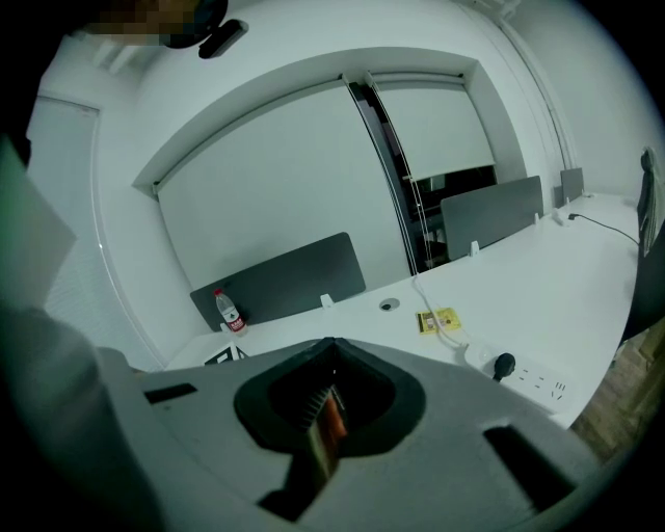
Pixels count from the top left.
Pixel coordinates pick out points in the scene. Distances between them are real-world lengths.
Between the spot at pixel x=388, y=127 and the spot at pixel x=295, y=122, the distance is 45.0 centimetres.
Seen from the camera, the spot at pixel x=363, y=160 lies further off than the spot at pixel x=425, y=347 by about 33.4 centimetres.
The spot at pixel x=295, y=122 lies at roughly 56.6 centimetres from the camera.
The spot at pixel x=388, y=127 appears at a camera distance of 61.9 centimetres.
